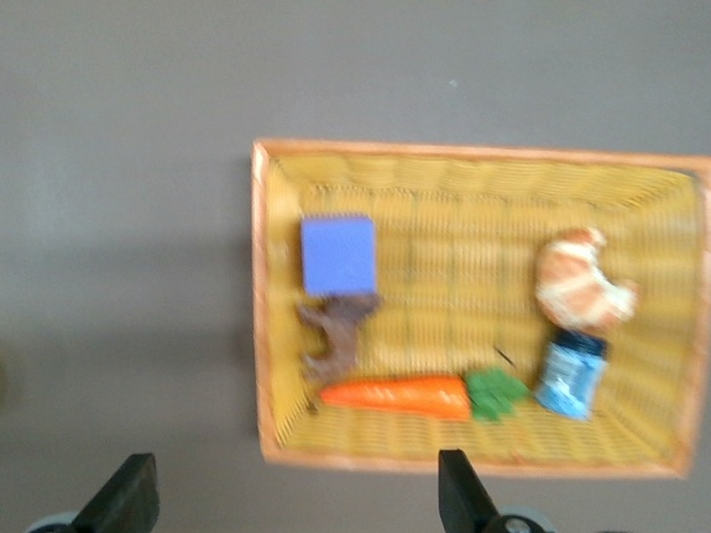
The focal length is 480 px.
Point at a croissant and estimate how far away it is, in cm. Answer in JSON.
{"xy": [580, 301], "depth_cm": 42.6}
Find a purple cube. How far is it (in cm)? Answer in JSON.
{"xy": [338, 244], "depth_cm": 39.9}
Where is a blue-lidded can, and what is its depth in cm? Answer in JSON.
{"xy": [574, 365], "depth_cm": 43.7}
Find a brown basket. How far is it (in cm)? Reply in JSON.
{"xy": [465, 217], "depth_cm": 45.9}
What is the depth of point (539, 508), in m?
0.504
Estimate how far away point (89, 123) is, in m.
0.457
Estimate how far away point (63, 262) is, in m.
0.474
